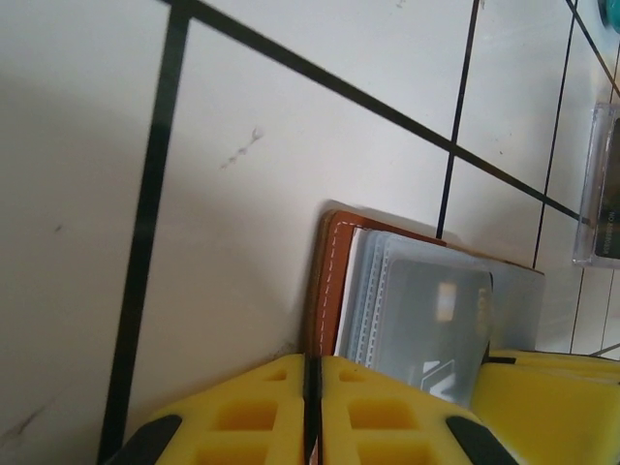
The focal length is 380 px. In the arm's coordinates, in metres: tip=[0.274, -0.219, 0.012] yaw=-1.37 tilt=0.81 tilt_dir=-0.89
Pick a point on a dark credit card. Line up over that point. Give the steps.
Dark credit card: at (607, 232)
Where the gripper would land: (300, 367)
Offset right in the picture ≈ 0.247 m
Offset up in the picture ≈ 0.017 m
Picture right, in the arm's axes = (cos(yaw), sin(yaw)) = (cos(-1.37), sin(-1.37)) = (0.199, -0.980)
Picture up, in the arm's axes = (-sin(yaw), cos(yaw)) = (0.980, 0.199)
Move = offset right × picture right + offset up × picture up = 0.247 × (0.199, -0.980) + 0.017 × (0.980, 0.199) = (0.066, -0.239) m
Goal = tip + move = (0.274, -0.219) + (0.066, -0.239) = (0.340, -0.458) m
Length of the move = √(0.066² + (-0.239)²) = 0.248 m
Lined up before the move (within 0.02 m)? 0.248 ≥ 0.02, so no
